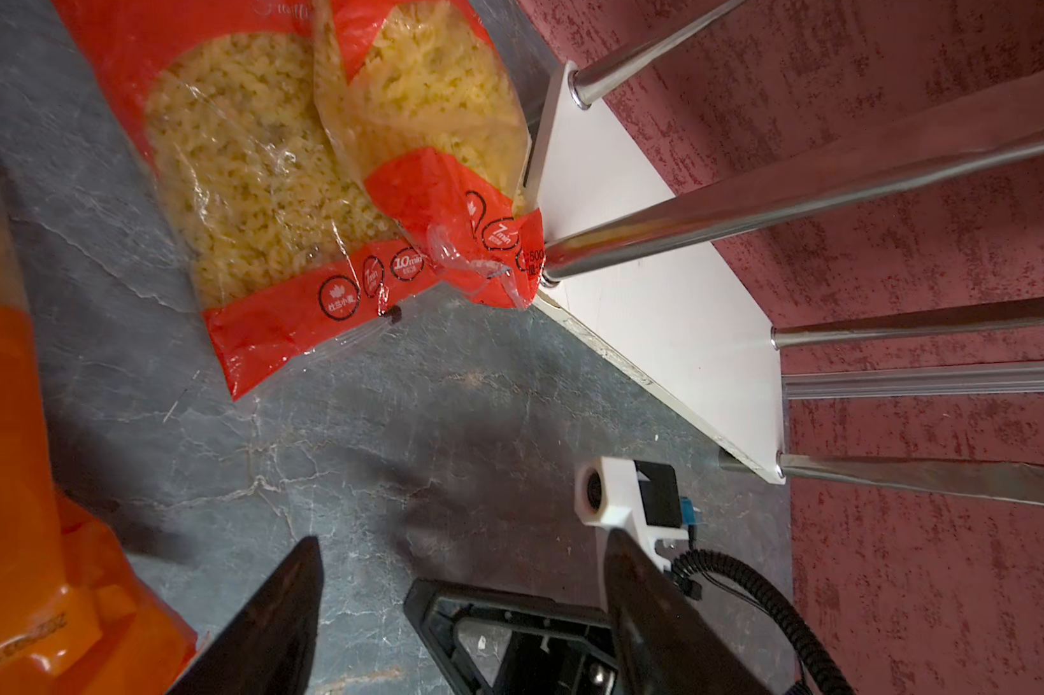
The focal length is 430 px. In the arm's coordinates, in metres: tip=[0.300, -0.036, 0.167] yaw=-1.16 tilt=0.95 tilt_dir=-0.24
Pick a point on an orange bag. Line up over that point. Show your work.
Orange bag: at (4, 601)
Going straight down, the gripper lands at: (249, 485)
Error right in the picture ≈ -0.075 m
Error up in the picture ≈ -0.013 m
Picture right, in the arm's axes = (cos(yaw), sin(yaw)) = (cos(-1.16), sin(-1.16)) = (0.399, -0.917)
Picture up, in the arm's axes = (-sin(yaw), cos(yaw)) = (0.917, 0.399)
Move = error right · picture right + error up · picture up = -0.075 · (0.399, -0.917) + (-0.013) · (0.917, 0.399) = (-0.042, 0.064) m
Target = tip + move = (0.300, -0.036) + (-0.042, 0.064) = (0.258, 0.028) m
Length of the move = √((-0.042)² + 0.064²) = 0.077 m
Lined up already (within 0.02 m)? 0.077 ≥ 0.02, so no
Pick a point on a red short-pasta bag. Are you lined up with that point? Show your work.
Red short-pasta bag: at (182, 9)
Going straight down, the gripper lands at: (249, 485)
Error right in the picture ≈ -0.060 m
Error up in the picture ≈ 0.183 m
Picture right, in the arm's axes = (cos(yaw), sin(yaw)) = (cos(-1.16), sin(-1.16)) = (0.399, -0.917)
Picture up, in the arm's axes = (-sin(yaw), cos(yaw)) = (0.917, 0.399)
Move = error right · picture right + error up · picture up = -0.060 · (0.399, -0.917) + 0.183 · (0.917, 0.399) = (0.144, 0.128) m
Target = tip + move = (0.300, -0.036) + (0.144, 0.128) = (0.444, 0.092) m
Length of the move = √(0.144² + 0.128²) = 0.193 m
Lined up (within 0.02 m)? 0.193 ≥ 0.02, so no
